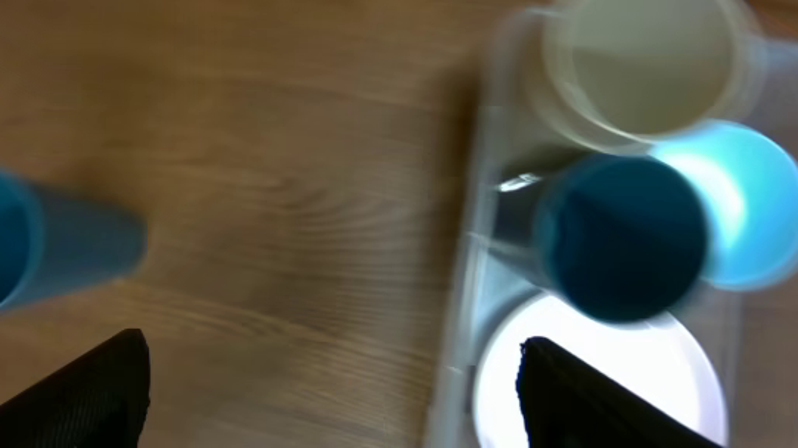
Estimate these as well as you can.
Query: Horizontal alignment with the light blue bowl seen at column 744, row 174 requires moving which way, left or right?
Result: right
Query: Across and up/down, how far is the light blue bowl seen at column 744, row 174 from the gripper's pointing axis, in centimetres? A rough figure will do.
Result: 32 to the right / 9 down
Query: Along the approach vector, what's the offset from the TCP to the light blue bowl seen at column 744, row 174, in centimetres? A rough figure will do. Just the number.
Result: 27
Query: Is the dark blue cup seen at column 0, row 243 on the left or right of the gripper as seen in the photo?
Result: left
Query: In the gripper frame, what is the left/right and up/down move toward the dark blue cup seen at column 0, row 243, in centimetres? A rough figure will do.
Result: 24 to the left / 11 down
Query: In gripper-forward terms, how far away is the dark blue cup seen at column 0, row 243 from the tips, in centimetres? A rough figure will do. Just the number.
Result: 21
